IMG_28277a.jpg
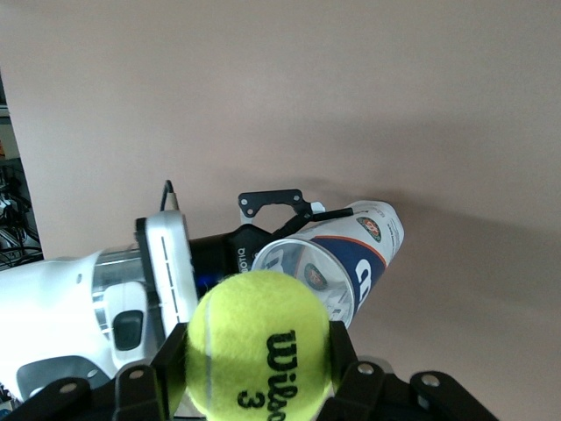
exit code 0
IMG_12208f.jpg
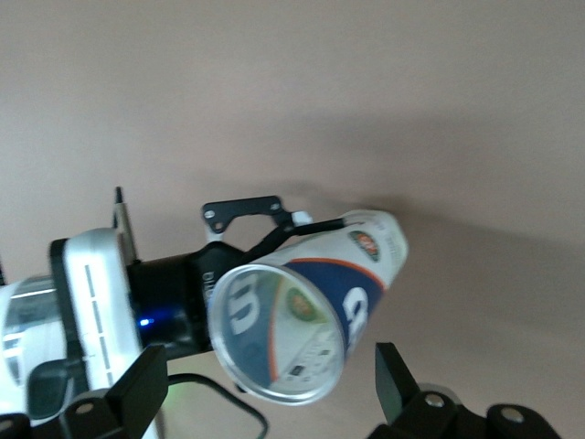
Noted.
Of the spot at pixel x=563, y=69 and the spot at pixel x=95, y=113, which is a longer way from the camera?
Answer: The spot at pixel x=95, y=113
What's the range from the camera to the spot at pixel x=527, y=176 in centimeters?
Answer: Approx. 28.2 centimetres
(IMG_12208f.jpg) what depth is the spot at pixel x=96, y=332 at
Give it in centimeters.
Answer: Approx. 19.8 centimetres
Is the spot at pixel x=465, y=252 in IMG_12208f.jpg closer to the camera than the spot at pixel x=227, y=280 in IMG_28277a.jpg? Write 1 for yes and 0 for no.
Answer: 0
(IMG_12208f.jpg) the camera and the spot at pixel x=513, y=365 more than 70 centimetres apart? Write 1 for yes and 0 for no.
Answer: 0
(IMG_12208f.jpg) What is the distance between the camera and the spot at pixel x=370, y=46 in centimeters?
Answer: Approx. 32.3 centimetres
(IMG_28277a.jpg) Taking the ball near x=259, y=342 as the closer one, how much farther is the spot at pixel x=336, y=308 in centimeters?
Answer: Approx. 11.8 centimetres
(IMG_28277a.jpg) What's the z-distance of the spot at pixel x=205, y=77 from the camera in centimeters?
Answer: Approx. 52.9 centimetres
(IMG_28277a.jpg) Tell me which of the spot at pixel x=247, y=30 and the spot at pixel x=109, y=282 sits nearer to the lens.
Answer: The spot at pixel x=109, y=282
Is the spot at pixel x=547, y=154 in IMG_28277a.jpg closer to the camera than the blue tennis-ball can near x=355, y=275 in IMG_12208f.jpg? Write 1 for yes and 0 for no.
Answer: 0
